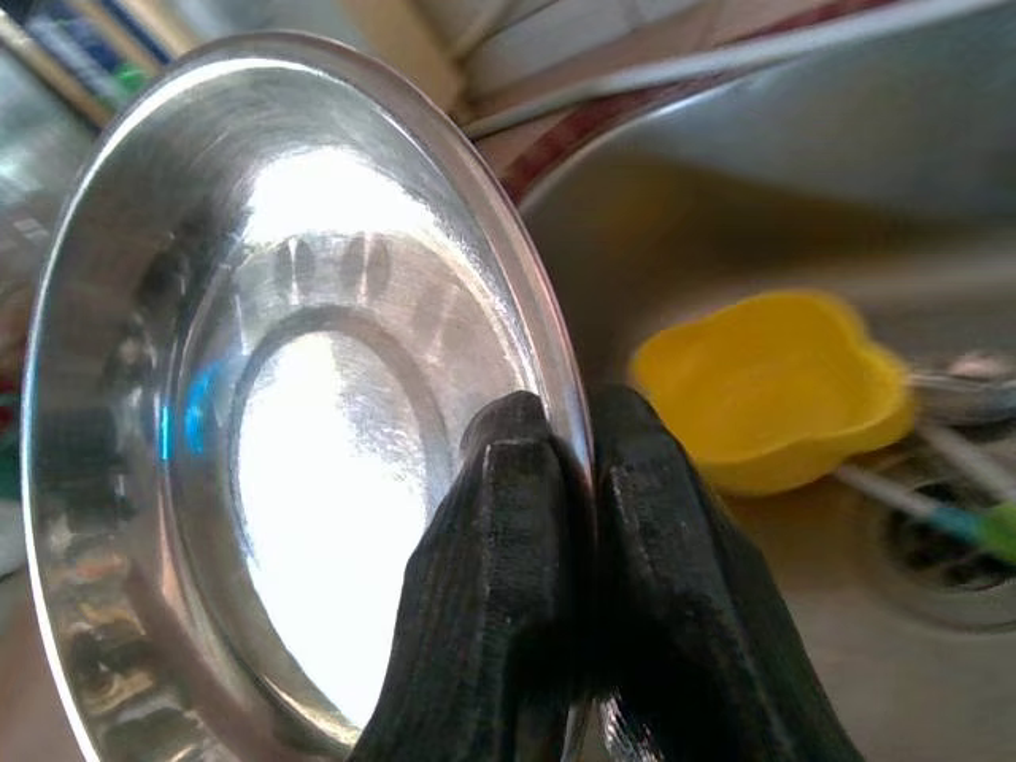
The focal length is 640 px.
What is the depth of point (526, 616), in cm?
5.8
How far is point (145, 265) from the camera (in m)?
0.17
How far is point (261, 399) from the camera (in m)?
0.17
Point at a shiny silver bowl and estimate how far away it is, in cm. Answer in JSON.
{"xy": [294, 286], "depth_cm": 15.5}
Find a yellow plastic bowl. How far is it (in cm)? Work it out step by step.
Location: (773, 388)
Edge pixels: (735, 305), (818, 477)
Apparent span = √((818 - 735)² + (477 - 305)²) = 191 px
Actual span ≈ 10.0 cm
Depth = focal length × actual span / apparent span = 640 × 10.0 / 191 = 33.5 cm
